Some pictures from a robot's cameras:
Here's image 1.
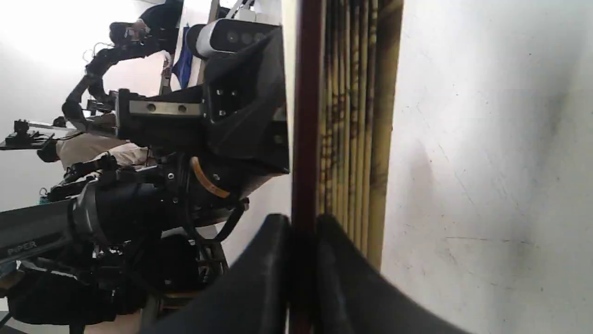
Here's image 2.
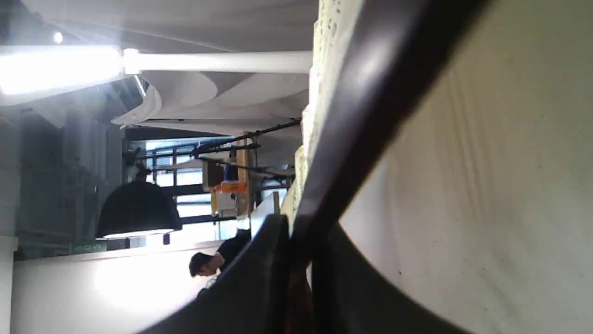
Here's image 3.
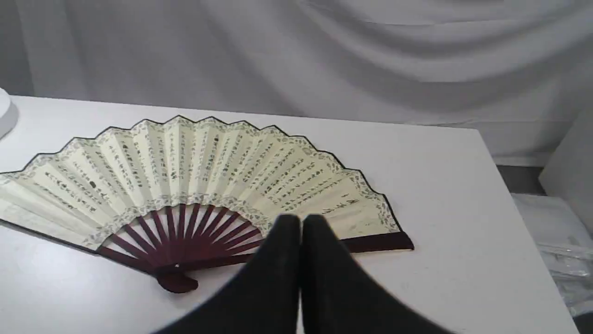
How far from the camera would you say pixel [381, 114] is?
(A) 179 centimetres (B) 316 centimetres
(A) 179 centimetres
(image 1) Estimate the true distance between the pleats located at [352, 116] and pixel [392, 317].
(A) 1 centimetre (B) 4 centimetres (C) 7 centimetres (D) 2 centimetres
(C) 7 centimetres
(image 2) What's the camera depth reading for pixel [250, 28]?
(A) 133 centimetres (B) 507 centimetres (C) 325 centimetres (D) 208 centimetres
(D) 208 centimetres
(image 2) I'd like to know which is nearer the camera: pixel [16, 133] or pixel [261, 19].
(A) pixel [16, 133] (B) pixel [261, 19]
(B) pixel [261, 19]
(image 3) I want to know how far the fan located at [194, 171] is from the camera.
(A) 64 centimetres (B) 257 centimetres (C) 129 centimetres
(A) 64 centimetres
